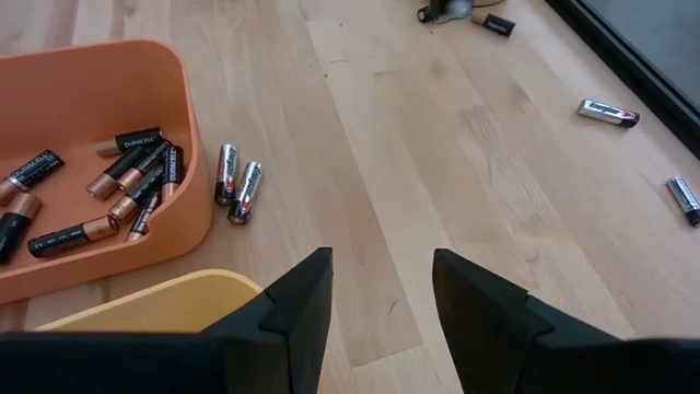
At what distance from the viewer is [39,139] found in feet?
0.875

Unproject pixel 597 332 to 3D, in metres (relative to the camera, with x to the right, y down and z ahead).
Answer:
(0.043, 0.023, 0.061)

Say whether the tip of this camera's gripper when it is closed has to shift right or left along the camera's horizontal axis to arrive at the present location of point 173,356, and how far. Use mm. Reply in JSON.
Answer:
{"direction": "left", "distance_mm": 28}

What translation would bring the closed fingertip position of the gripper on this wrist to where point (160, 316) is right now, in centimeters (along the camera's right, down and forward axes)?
(-10.2, 3.8, 5.7)

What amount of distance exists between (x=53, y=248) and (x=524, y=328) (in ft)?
0.936

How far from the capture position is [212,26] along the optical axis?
1.236 ft

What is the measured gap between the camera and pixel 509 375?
0.065 m

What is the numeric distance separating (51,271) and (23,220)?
0.241 feet

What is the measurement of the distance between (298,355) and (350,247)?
0.625ft

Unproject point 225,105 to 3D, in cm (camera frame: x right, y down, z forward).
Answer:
(-11.5, -8.3, 31.9)

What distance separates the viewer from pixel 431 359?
218 mm

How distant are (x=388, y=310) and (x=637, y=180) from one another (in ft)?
0.809

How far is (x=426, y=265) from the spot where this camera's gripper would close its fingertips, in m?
0.149

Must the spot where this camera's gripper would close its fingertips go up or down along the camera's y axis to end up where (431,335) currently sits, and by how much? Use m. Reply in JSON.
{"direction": "down", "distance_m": 0.069}

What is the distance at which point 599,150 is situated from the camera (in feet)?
1.035

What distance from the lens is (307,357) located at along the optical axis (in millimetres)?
72

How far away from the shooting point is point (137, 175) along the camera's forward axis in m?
0.263

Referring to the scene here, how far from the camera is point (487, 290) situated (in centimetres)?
7.6

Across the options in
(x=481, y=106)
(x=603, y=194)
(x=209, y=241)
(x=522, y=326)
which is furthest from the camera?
(x=481, y=106)

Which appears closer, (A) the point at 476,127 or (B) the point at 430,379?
(B) the point at 430,379

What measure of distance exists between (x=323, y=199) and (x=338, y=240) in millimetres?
36

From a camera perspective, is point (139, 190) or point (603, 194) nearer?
point (139, 190)

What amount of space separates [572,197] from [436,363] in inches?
7.01

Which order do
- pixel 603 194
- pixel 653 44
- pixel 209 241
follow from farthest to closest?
pixel 653 44
pixel 603 194
pixel 209 241

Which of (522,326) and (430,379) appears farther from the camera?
(430,379)

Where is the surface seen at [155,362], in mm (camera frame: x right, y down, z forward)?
(-20, 17, 35)

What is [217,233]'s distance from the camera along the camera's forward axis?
9.99 inches
